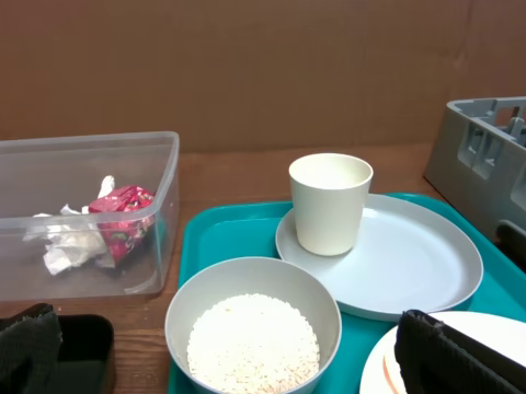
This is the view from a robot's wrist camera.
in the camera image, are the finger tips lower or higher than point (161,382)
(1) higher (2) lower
(1) higher
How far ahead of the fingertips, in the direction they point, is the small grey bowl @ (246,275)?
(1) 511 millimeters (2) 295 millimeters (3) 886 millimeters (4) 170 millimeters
(4) 170 millimeters
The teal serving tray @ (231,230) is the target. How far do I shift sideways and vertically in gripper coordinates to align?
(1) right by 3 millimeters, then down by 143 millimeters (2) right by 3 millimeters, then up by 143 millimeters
(1) right by 3 millimeters, then down by 143 millimeters
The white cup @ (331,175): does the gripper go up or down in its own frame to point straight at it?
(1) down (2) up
(1) down
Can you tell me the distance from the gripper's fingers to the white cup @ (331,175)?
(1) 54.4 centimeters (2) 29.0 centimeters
(2) 29.0 centimeters
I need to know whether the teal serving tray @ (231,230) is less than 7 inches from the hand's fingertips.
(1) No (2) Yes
(1) No
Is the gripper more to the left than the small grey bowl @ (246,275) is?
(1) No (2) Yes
(2) Yes
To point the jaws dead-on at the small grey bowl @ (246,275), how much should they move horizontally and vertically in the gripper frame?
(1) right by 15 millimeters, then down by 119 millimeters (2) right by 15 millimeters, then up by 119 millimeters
(1) right by 15 millimeters, then down by 119 millimeters
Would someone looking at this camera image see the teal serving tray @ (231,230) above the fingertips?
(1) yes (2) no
(1) yes
